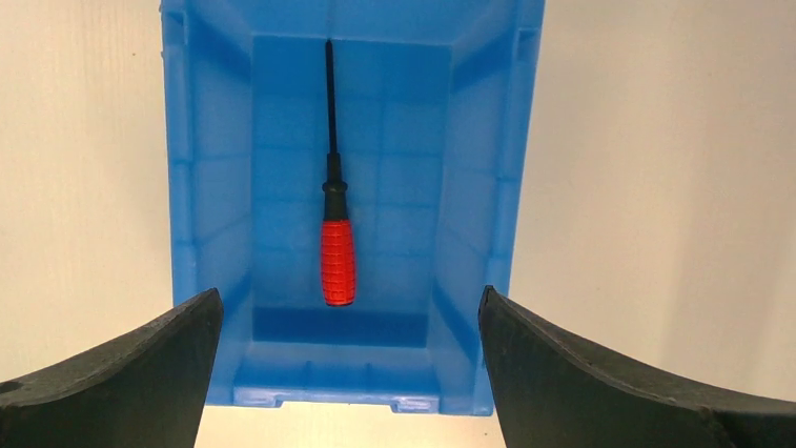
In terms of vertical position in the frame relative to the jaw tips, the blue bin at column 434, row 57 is further up.
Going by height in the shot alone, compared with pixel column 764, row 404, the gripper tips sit higher.
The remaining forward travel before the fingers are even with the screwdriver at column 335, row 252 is 4 in.
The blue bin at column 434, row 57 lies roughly 8 in from the fingertips.
